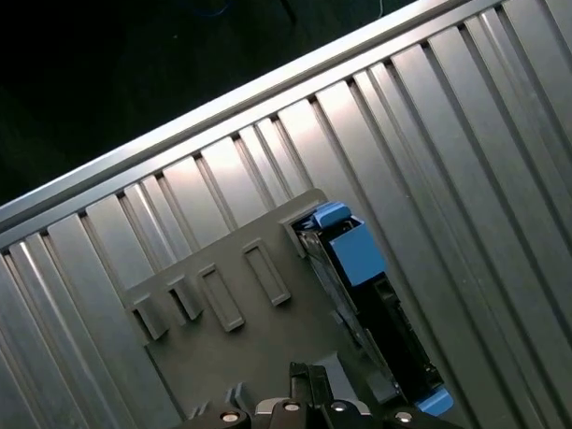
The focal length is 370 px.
[INFO] direct distance the plate located at column 246, row 329–the disk located at column 387, row 316: 17.6 cm.
[INFO] direct distance the surface at column 424, row 216–the surface at column 178, row 62: 109.5 cm.
[INFO] direct distance the surface at column 241, row 334–the surface at column 350, row 178: 17.5 cm.
